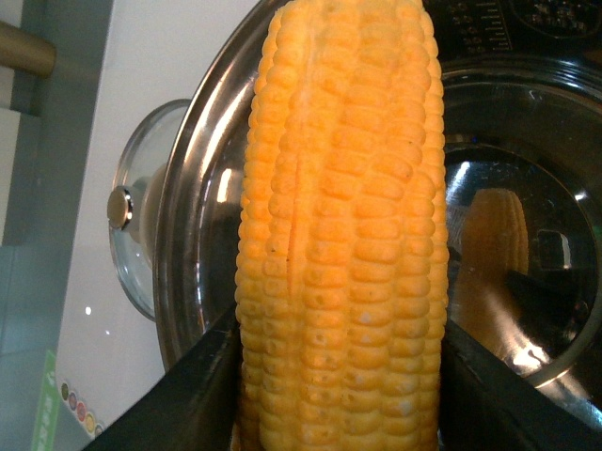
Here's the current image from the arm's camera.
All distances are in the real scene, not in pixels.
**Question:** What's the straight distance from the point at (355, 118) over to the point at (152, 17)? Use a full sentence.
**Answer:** The vector from the point at (355, 118) to the point at (152, 17) has a length of 49.3 cm.

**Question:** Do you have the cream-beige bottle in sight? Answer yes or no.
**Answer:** no

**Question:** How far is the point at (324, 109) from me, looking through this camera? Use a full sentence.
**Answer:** The distance from the camera to the point at (324, 109) is 7.4 cm.

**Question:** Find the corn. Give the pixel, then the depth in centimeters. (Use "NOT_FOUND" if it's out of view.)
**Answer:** (343, 234), 7.1 cm

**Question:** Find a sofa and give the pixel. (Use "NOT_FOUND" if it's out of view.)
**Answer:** NOT_FOUND

